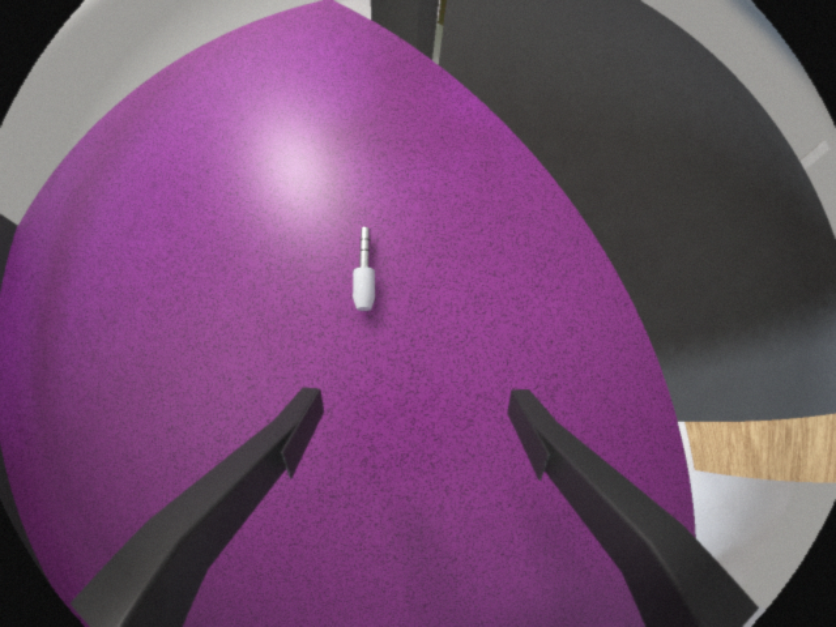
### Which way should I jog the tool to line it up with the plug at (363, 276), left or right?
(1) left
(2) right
1

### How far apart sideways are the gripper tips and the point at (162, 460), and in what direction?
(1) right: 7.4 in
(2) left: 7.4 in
2

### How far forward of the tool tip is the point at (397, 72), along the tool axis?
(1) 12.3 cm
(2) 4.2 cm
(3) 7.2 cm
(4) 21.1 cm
4

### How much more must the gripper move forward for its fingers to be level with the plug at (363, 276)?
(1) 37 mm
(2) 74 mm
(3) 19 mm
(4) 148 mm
2

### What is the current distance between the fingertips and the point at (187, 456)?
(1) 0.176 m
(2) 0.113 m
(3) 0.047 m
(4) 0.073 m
1

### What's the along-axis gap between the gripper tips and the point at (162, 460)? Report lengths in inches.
0.5 in.

